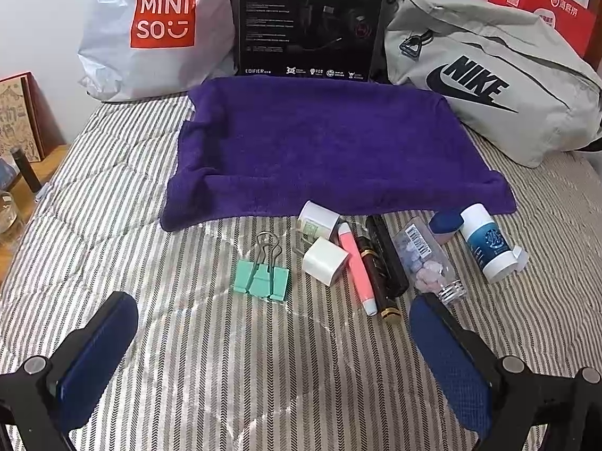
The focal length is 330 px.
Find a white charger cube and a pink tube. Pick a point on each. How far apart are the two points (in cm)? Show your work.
White charger cube: at (324, 259), depth: about 25.0 cm
Pink tube: at (356, 269), depth: about 25.5 cm
Gap across the image: about 2.9 cm
Depth gap = 25.5 - 25.0 = 0.5 cm
Total distance = sqrt(gap across the image^2 + depth gap^2) = sqrt(2.9^2 + 0.5^2) = 2.9 cm
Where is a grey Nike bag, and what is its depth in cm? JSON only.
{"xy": [492, 72], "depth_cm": 35.1}
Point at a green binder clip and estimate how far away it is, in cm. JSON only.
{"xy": [262, 278], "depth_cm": 25.1}
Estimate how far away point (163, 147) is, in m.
0.375
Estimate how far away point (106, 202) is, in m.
0.314
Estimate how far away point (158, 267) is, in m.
0.265
